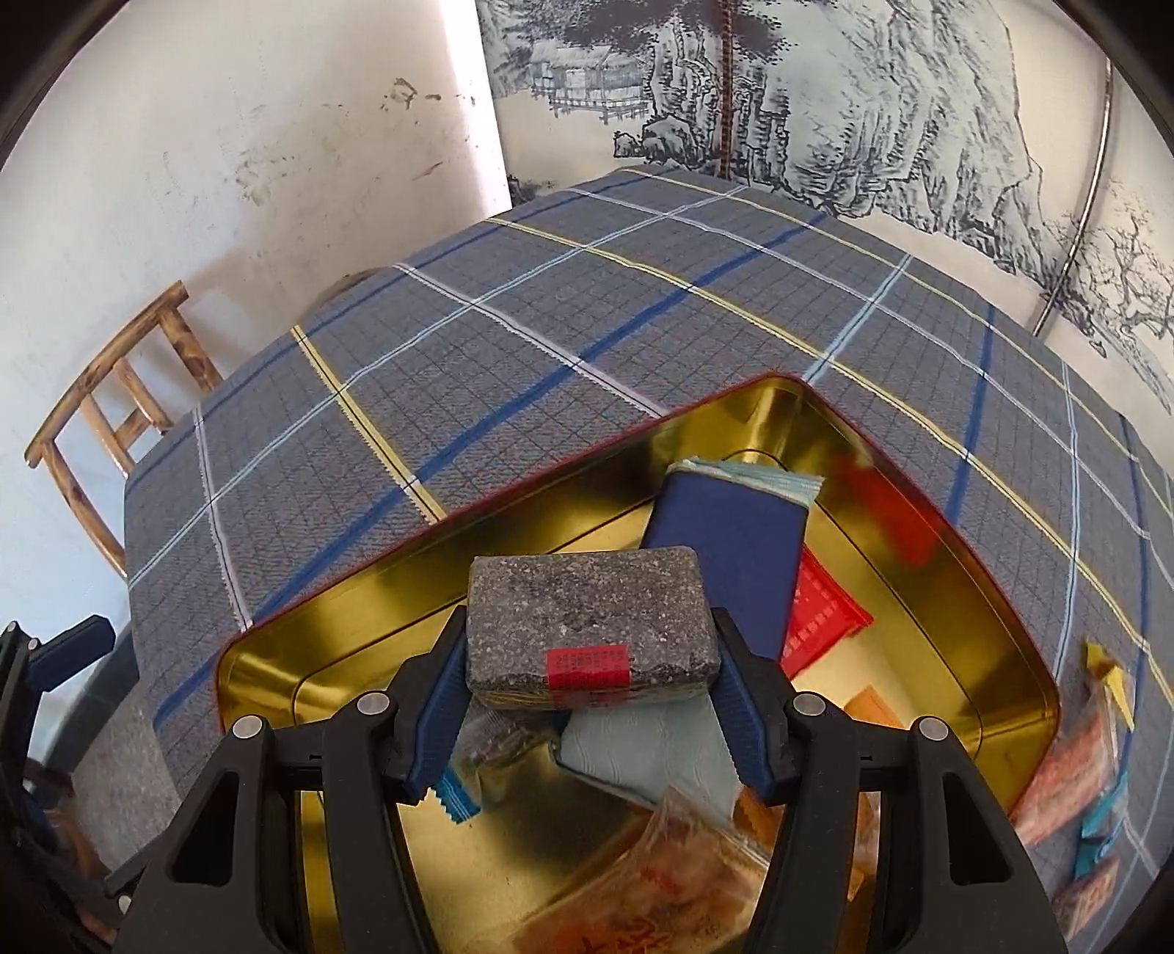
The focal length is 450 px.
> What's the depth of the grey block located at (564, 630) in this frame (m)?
0.100 metres
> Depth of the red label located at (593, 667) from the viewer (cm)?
9.5 centimetres
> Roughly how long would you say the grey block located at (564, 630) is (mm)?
57 millimetres
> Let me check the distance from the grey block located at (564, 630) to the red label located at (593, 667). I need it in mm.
11 millimetres
